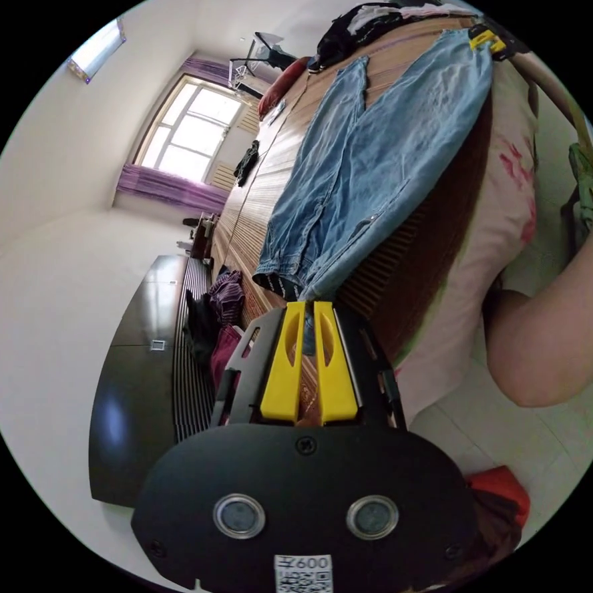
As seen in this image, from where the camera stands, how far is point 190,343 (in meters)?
1.168

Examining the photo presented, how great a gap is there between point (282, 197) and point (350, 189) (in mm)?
396

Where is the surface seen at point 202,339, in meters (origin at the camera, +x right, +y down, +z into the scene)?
(-0.585, 0.260, 1.066)

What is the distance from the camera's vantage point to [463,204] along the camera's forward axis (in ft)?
0.751

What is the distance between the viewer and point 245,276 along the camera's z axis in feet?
3.382

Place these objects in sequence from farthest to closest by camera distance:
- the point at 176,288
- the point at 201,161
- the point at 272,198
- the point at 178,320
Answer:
1. the point at 201,161
2. the point at 176,288
3. the point at 178,320
4. the point at 272,198

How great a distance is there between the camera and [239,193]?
175.5 centimetres

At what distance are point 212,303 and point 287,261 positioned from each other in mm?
636

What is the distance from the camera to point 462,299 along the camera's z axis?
0.861 ft

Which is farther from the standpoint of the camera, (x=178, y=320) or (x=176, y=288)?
(x=176, y=288)

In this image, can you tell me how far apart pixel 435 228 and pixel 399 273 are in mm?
111

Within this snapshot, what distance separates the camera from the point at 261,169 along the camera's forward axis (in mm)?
1304

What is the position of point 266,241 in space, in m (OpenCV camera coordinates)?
(-0.134, -0.241, 0.801)

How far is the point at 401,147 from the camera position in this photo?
0.344m

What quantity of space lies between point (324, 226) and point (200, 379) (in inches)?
45.87

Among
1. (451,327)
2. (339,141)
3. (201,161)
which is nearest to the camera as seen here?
(451,327)

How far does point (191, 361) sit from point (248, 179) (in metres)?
1.637

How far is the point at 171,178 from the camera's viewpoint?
12.597 feet

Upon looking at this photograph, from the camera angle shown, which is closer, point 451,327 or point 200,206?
point 451,327

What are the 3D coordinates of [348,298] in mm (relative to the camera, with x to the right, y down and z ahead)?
(117, 3, 411)

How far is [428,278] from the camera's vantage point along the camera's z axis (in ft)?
0.916

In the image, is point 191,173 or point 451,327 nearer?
point 451,327

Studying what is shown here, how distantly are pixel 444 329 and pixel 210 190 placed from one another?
18.426 feet
